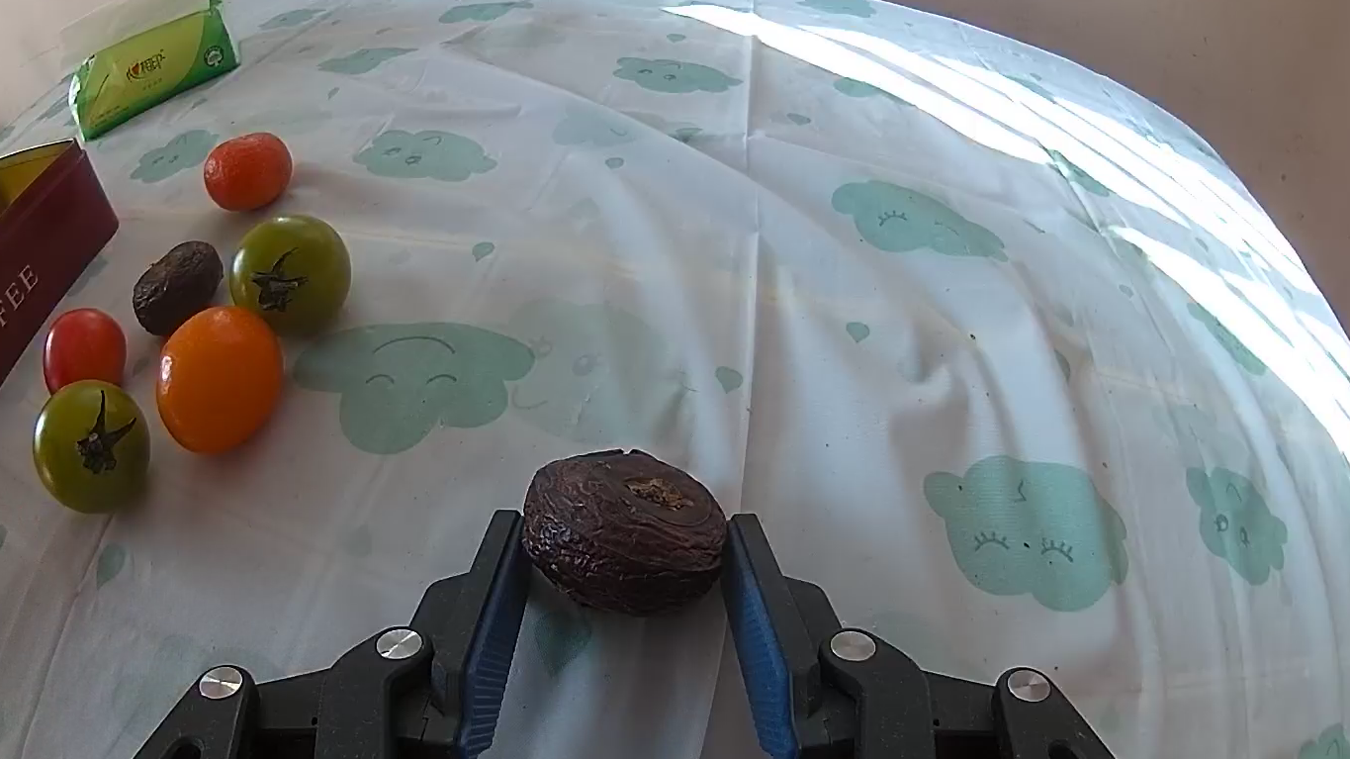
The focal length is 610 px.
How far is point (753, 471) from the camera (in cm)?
13.9
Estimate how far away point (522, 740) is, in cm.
10.0
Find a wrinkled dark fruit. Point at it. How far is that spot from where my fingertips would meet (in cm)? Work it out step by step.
Where the fingertips would meet: at (626, 539), depth ~ 12.9 cm
Wrinkled dark fruit: at (624, 543), depth ~ 10.3 cm
Ahead = object depth - fingertip depth = 10.3 - 12.9 = -2.6 cm
Right of the fingertips ~ -0.1 cm
Down from the fingertips ~ -0.7 cm
Distance = sqrt(ahead**2 + right**2 + down**2) = sqrt((-2.6)**2 + (-0.1)**2 + (-0.7)**2) = 2.7 cm
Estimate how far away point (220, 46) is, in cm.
31.5
